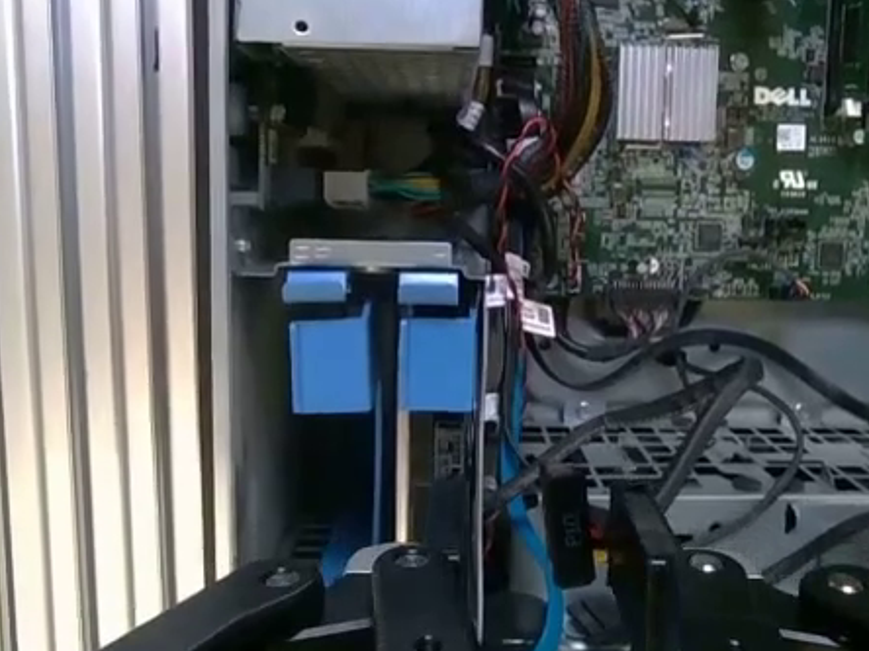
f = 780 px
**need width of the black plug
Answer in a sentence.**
That'd be about 0.4 inches.

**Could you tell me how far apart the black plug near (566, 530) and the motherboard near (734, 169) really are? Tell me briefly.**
9.1 inches

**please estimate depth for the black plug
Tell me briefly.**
Somewhere near 6.4 inches.

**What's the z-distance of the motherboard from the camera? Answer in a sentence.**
I'd say 13.6 inches.

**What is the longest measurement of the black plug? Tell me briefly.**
1.0 inches end to end.

